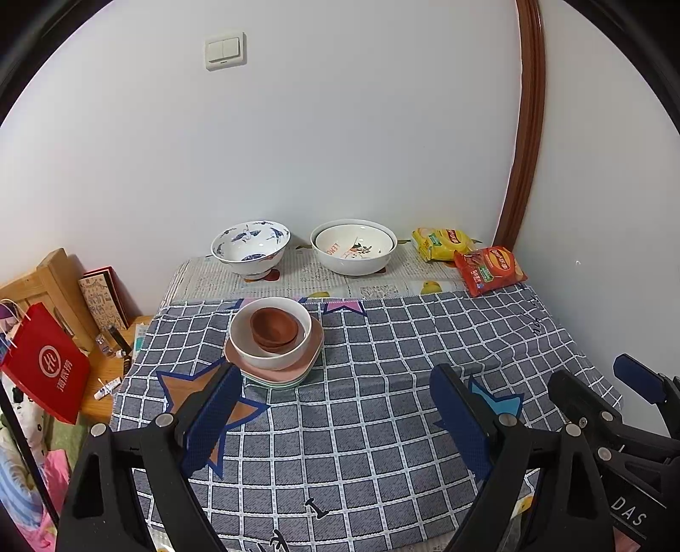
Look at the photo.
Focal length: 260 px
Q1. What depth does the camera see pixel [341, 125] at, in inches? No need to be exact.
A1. about 20 in

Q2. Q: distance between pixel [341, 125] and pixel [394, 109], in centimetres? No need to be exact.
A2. about 14 cm

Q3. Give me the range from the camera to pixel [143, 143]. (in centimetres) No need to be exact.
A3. about 42 cm

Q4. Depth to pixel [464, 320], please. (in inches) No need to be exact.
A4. about 19 in

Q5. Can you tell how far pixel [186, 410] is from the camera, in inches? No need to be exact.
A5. about 3 in

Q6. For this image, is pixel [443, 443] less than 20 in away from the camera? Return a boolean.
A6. true

